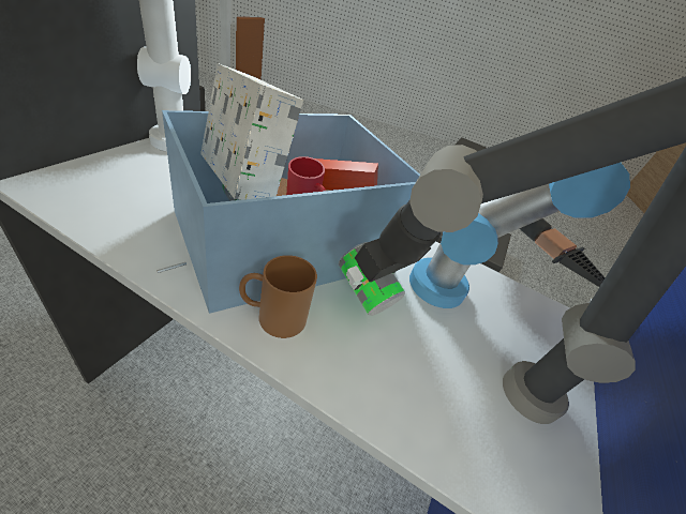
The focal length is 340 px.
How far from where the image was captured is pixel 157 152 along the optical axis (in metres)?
0.914

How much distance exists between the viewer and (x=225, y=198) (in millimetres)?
793

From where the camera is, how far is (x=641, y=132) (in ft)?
1.021

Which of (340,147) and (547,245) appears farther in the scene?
(340,147)

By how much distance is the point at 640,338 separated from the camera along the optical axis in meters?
0.599

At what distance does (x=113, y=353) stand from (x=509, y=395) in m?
1.305

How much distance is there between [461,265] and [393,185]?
21.0 centimetres

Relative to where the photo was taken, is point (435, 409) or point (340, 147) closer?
point (435, 409)

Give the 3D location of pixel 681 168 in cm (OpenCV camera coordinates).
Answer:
(33.8, -8.8, 34.4)

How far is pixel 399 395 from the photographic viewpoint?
0.550m

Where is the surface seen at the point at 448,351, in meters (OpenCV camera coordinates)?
(0.195, 0.175, 0.637)

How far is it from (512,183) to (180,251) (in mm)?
590

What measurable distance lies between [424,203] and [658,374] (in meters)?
0.470

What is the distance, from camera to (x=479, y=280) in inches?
32.12

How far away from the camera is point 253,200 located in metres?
0.475

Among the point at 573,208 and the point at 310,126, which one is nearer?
the point at 573,208

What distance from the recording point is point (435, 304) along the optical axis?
70.9 centimetres
